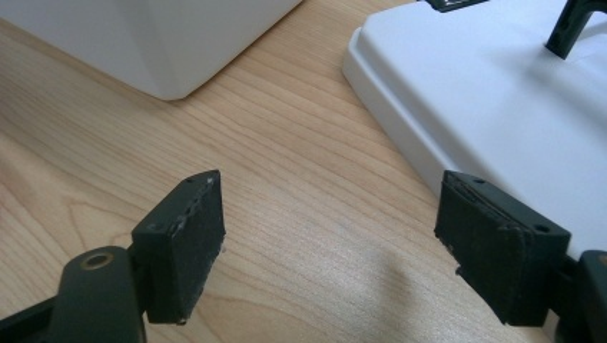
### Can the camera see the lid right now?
Yes.

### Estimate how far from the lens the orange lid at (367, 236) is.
No orange lid visible.

